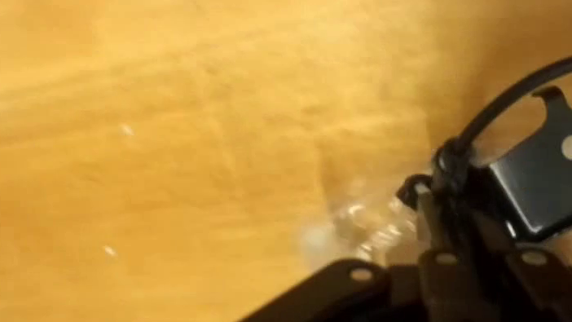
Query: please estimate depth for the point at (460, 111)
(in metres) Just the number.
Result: 0.246
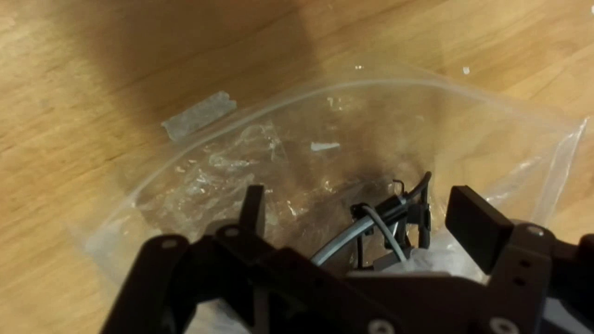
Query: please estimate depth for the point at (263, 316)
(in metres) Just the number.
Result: 0.098
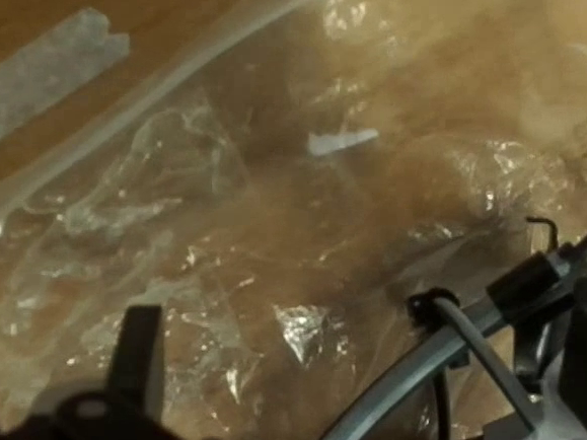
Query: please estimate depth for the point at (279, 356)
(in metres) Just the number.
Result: 0.212
